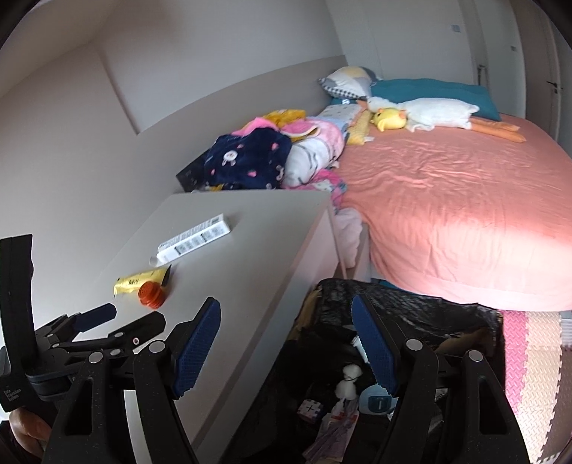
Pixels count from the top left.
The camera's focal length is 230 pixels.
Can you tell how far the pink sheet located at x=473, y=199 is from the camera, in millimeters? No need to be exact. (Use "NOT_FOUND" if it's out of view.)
Approx. 620 millimetres
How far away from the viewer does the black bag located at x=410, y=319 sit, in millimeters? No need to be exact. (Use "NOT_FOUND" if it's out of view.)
Approx. 299 millimetres
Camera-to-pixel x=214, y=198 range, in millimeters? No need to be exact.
Approx. 507 millimetres
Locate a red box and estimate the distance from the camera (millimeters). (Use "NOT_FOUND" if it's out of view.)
NOT_FOUND
